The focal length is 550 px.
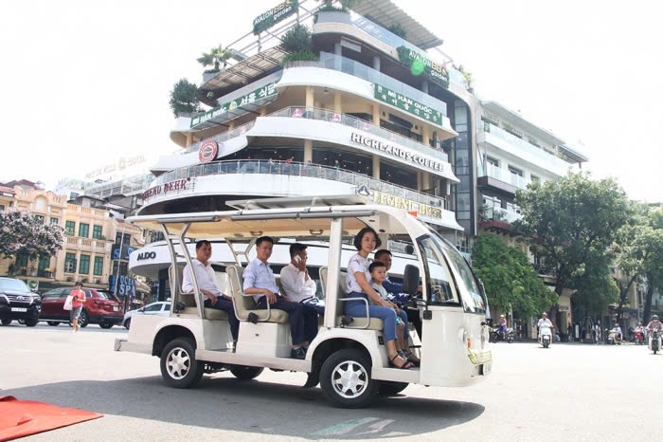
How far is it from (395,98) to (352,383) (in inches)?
1131

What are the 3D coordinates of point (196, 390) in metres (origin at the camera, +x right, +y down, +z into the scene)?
(-1.73, 2.17, 7.10)

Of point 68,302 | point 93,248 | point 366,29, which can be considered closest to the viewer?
point 68,302

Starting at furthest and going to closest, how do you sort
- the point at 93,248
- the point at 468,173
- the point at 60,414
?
the point at 93,248
the point at 468,173
the point at 60,414

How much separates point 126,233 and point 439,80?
35580 millimetres

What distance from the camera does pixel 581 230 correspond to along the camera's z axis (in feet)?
128

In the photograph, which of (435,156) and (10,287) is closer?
(10,287)

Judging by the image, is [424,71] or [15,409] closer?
[15,409]

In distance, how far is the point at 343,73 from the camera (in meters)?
30.9

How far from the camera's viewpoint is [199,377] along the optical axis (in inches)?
283

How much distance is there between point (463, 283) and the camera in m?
6.31

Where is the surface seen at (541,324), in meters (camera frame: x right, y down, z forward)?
(9.72, 4.81, 25.62)

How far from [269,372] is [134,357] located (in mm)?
3106

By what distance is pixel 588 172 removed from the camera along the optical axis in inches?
1572

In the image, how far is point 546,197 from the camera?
39031 millimetres

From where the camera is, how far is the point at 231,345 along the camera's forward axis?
7520 mm

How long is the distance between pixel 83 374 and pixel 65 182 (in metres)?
75.7

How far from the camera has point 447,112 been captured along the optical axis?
4184 cm

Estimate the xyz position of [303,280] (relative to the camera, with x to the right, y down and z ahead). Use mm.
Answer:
(-375, 795, 7422)

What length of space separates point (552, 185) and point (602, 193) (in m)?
3.31

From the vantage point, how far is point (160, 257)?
29.7 meters

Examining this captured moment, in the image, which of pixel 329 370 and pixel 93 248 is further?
pixel 93 248

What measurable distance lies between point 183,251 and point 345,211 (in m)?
2.54
